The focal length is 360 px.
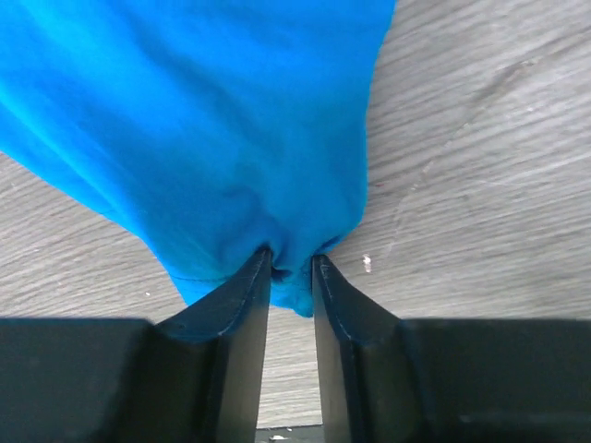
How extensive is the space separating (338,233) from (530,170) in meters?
0.068

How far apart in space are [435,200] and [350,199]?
0.099ft

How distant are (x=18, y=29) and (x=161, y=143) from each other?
0.056 metres

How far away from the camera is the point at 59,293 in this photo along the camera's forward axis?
0.643ft

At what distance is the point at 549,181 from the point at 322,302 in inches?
3.43

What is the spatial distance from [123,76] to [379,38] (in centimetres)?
8.6

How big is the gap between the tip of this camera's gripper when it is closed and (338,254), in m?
0.020

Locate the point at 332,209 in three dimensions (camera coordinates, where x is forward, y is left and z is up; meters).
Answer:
(0.134, -0.013, 0.004)

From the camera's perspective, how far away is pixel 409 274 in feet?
0.478

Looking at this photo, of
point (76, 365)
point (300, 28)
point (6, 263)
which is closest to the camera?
point (76, 365)

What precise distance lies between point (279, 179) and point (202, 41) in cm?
5.2

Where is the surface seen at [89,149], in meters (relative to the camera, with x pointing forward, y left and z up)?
(0.128, 0.074, 0.025)

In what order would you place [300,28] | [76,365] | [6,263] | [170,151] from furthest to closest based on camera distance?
1. [6,263]
2. [170,151]
3. [300,28]
4. [76,365]

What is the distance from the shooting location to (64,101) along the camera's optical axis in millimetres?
125

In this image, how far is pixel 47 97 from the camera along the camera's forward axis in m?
0.124

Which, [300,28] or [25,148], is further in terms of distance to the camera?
[25,148]

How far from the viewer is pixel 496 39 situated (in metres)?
0.103

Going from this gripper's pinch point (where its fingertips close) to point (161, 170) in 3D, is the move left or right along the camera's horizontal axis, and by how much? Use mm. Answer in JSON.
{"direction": "left", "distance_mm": 47}

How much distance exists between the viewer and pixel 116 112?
0.418 feet

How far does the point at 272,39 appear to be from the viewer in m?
0.112

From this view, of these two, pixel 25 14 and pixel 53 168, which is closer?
pixel 25 14

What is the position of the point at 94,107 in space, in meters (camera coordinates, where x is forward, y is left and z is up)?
(0.126, 0.071, 0.040)

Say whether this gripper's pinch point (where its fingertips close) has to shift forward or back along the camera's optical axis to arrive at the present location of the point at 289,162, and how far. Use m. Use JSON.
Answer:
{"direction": "back", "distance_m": 0.020}

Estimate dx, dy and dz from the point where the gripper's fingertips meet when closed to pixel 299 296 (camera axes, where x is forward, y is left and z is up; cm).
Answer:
(0.4, -0.4, -1.4)

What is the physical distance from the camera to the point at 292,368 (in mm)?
186

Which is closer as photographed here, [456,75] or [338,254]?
[456,75]

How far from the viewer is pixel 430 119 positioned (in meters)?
0.117
